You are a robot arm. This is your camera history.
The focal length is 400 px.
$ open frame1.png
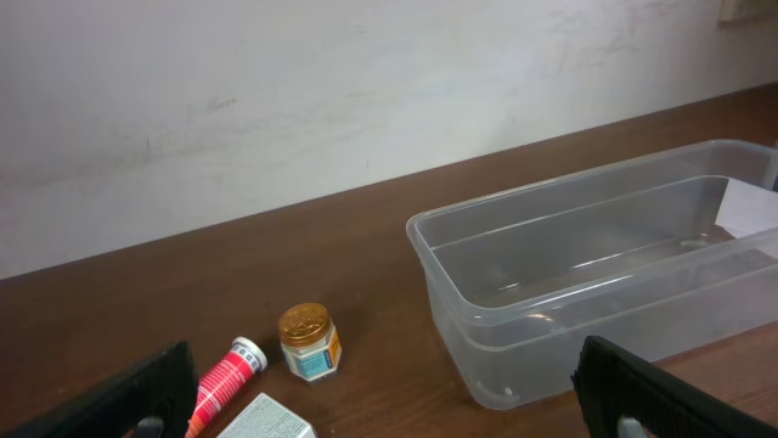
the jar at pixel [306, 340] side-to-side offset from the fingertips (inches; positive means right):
-2.4
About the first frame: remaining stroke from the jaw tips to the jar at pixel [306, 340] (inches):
6.0
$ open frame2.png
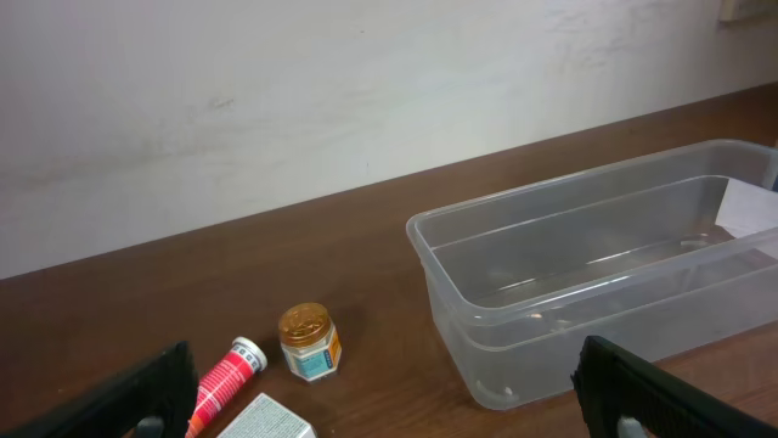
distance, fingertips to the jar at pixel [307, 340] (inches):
8.4
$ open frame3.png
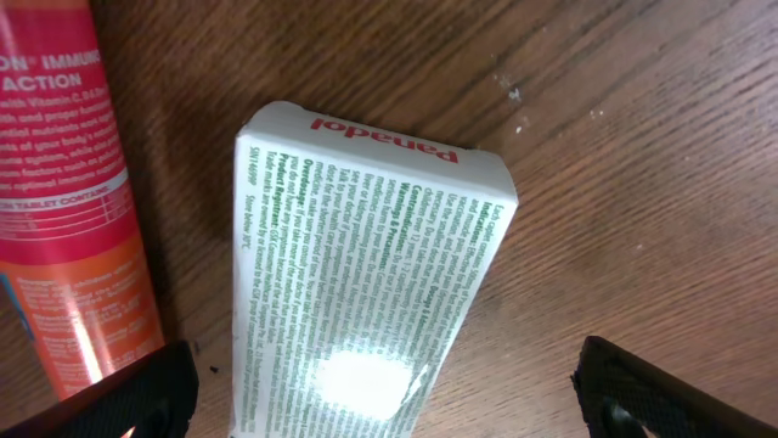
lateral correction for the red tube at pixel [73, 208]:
left
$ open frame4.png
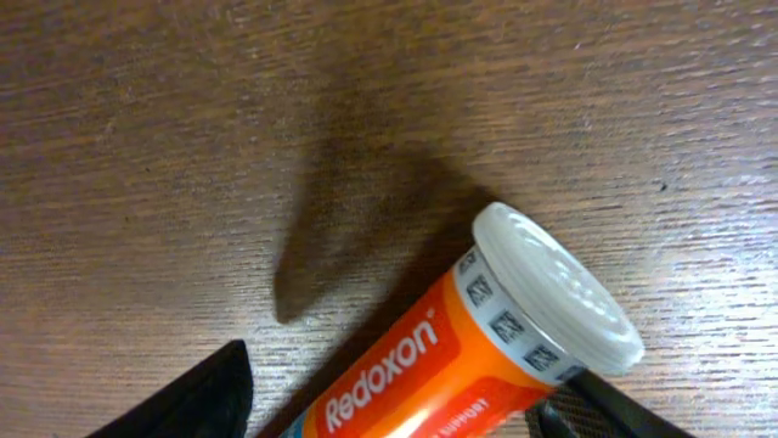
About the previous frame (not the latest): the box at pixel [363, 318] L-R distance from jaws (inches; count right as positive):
-0.2
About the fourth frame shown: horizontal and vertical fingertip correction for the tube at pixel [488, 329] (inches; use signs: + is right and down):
(0.7, -1.1)
